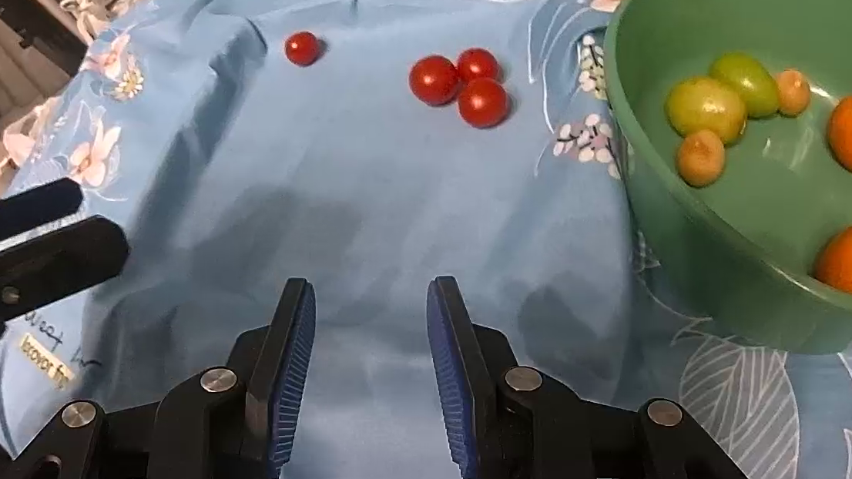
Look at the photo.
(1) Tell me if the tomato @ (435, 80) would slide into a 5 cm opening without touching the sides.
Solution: yes
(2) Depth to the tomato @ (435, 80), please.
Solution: roughly 28.5 cm
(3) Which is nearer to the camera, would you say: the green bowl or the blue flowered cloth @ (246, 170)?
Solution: the green bowl
